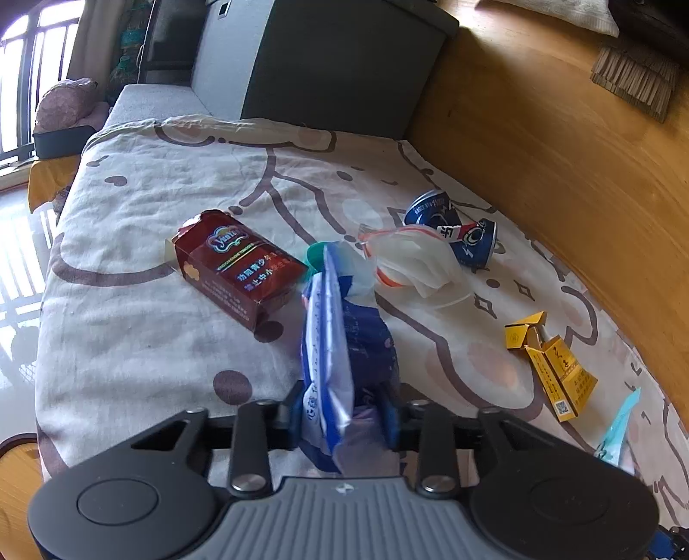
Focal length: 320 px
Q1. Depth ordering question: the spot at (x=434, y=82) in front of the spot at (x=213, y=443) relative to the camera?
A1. no

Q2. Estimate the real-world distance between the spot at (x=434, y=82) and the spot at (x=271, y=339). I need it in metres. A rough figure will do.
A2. 0.64 m

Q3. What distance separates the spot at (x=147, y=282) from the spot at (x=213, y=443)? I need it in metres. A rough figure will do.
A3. 0.14 m

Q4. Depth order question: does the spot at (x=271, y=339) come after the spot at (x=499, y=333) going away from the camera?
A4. no

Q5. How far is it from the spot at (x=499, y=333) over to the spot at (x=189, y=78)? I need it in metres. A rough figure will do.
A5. 1.21 m

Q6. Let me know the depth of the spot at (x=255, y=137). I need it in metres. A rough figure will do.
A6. 0.42 m

